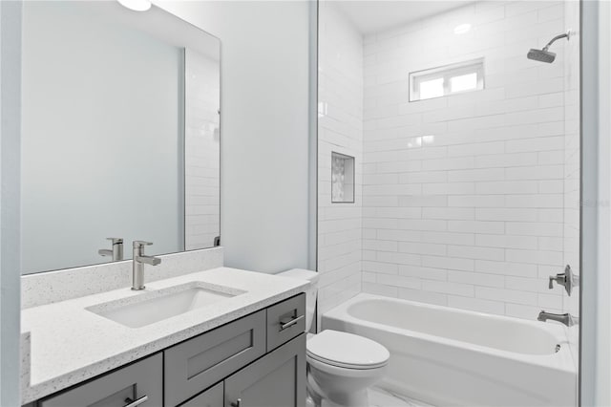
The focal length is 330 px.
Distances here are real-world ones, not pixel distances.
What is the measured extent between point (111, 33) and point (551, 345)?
2.95 meters

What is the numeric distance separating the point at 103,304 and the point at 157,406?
450mm

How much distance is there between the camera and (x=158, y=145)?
4.73 ft

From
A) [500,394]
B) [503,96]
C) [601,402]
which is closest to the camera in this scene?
[601,402]

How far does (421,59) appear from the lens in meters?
2.91

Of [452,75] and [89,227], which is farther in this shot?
[452,75]

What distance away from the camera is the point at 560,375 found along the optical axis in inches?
68.3

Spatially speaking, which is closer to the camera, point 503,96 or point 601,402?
point 601,402

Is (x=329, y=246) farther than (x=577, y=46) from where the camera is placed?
Yes

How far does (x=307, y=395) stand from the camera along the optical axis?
213 centimetres

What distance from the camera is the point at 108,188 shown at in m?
1.25

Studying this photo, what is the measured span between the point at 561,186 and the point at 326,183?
1667mm

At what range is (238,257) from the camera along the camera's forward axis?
5.98 feet

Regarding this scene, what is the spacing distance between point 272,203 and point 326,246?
2.29ft

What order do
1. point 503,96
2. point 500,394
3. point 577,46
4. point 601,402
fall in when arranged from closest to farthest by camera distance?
point 601,402, point 577,46, point 500,394, point 503,96

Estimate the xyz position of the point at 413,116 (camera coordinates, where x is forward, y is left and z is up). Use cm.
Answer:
(292, -95, 76)

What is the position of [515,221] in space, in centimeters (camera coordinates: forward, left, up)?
(252, -158, -13)

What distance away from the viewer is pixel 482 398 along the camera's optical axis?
194 centimetres

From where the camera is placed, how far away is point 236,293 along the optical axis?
1291mm

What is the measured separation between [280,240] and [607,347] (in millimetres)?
1594

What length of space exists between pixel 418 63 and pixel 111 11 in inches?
96.1

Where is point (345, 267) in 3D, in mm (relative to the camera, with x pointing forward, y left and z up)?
(2879, -341, -555)

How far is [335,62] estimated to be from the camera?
8.97ft
